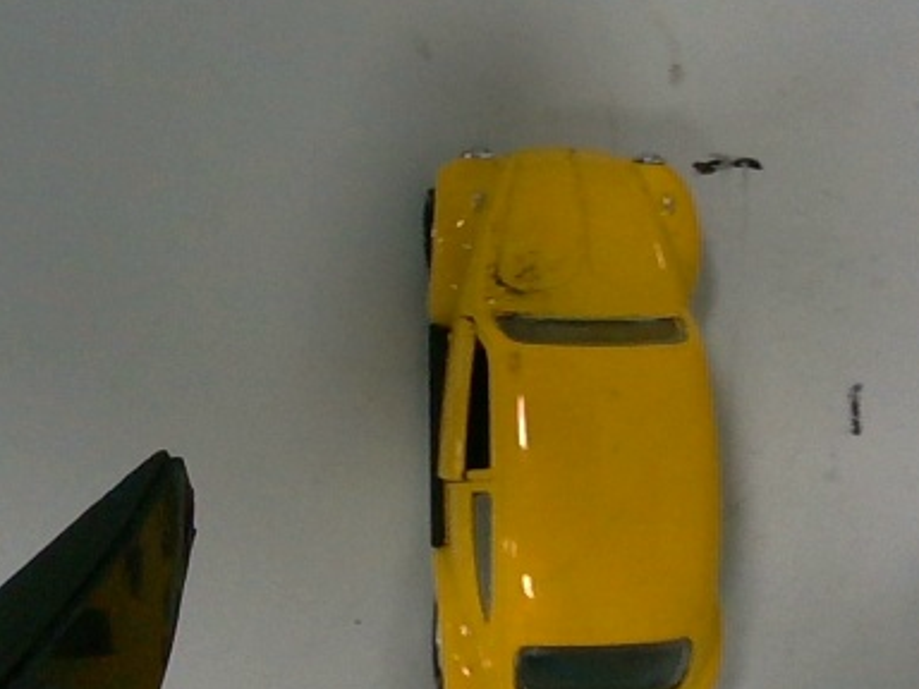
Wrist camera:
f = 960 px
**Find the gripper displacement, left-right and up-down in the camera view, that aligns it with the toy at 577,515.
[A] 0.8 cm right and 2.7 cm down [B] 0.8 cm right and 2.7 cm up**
A

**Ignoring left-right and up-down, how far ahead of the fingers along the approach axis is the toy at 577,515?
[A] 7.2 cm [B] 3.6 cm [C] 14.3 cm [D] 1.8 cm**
D

